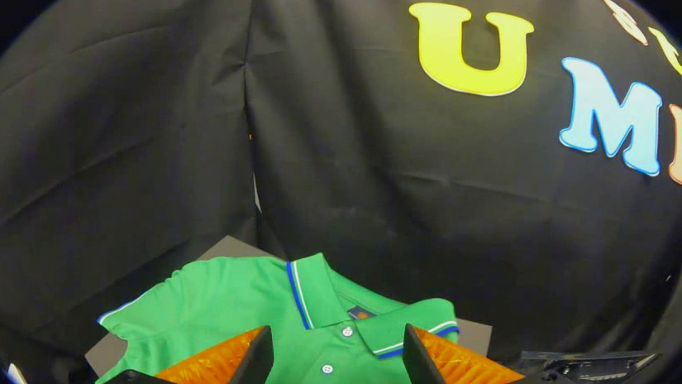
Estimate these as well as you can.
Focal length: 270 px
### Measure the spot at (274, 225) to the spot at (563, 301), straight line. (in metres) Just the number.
1.106

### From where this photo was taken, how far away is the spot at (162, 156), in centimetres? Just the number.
57.6

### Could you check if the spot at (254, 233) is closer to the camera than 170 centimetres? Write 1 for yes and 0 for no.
1

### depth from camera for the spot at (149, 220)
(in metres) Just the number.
0.577

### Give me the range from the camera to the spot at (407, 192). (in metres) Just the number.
0.734

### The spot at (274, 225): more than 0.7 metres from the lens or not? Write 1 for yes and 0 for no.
1

